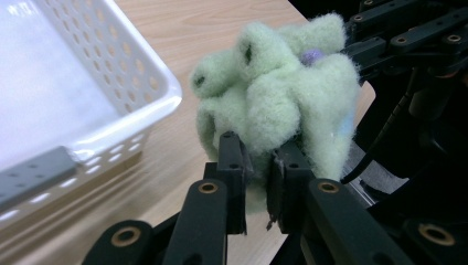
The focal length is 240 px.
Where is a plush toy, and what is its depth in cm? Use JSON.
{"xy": [275, 85], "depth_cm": 9.0}
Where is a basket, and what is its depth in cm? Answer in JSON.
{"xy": [89, 85], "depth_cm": 20.2}
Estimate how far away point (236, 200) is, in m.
0.077
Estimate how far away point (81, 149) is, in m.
0.099
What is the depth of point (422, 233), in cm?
5.5
